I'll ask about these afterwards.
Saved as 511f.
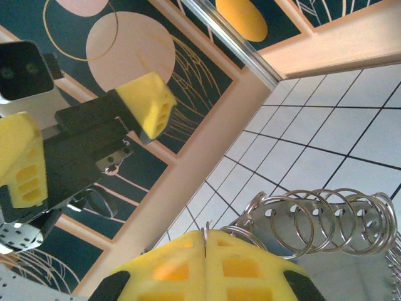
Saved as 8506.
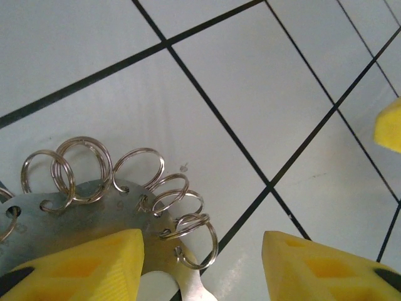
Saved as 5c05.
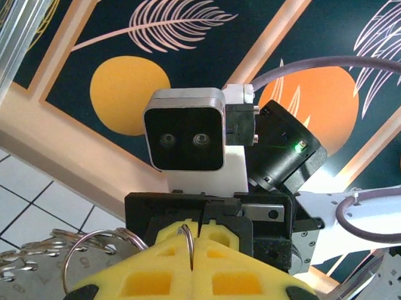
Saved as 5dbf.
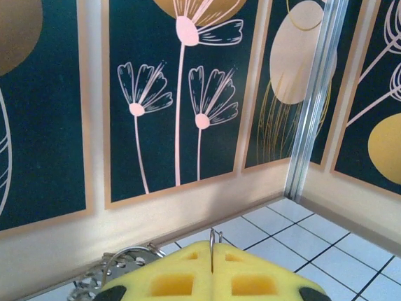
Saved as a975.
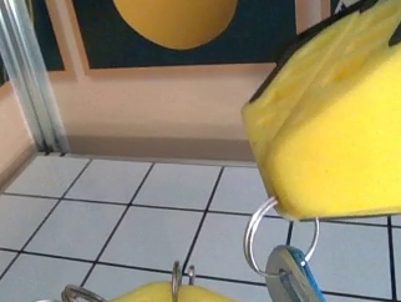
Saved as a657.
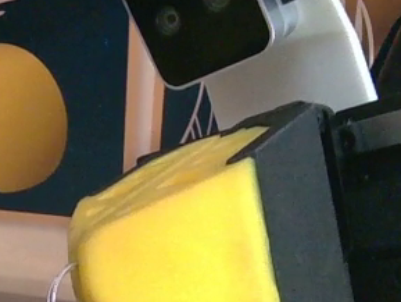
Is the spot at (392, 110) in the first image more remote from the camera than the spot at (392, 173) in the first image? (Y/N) Y.
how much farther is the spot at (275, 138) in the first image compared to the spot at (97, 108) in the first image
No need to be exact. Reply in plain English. Roughly 39 cm.
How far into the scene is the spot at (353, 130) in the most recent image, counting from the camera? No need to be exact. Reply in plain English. 16 cm, roughly.
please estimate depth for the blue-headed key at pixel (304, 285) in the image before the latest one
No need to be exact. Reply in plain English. The depth is 10 cm.
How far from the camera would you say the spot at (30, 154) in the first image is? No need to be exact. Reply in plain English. Depth: 13 cm.
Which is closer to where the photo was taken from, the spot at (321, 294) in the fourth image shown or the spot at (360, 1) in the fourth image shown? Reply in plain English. Pretty sure it's the spot at (321, 294) in the fourth image shown.
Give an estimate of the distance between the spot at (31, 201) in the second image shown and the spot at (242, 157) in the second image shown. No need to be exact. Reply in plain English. Close to 10 cm.
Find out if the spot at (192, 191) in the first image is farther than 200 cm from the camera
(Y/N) N.
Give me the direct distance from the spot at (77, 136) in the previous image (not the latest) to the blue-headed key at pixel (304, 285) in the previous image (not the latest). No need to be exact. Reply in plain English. About 75 cm apart.
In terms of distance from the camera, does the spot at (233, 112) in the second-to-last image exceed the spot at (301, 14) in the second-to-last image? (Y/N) Y.
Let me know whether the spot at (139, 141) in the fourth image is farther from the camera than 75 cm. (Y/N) N.
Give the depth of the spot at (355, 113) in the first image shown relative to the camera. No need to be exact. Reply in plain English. Its depth is about 45 cm.
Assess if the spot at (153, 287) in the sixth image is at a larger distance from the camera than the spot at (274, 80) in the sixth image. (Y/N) N.
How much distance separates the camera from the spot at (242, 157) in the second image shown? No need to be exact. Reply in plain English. Its depth is about 14 cm.
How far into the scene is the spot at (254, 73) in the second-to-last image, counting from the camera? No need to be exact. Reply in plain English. 68 cm from the camera.
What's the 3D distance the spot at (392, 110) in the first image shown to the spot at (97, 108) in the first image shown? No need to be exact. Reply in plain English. Approximately 44 cm.
